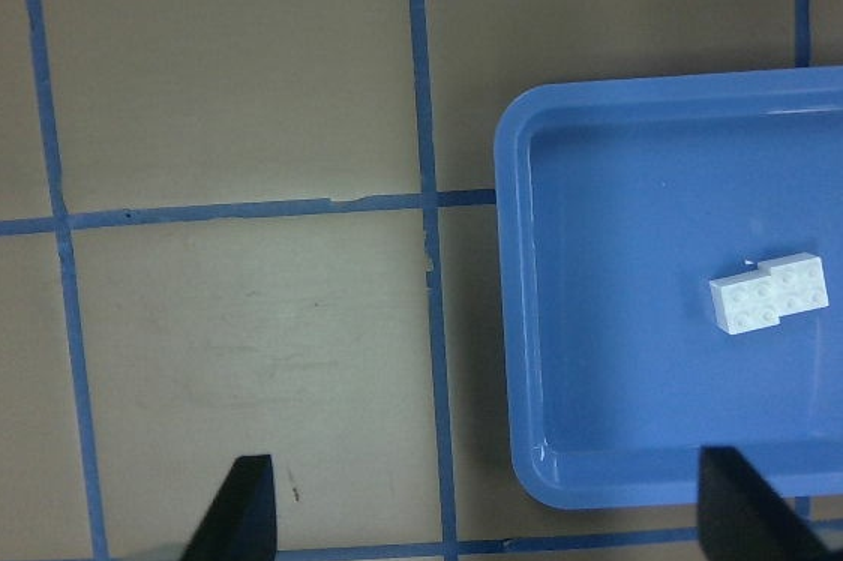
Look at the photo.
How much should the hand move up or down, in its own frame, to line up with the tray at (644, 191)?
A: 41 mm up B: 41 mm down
A
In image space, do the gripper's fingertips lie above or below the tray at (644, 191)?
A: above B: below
B
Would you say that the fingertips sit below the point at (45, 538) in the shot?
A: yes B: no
B
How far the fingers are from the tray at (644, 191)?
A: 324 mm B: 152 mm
A
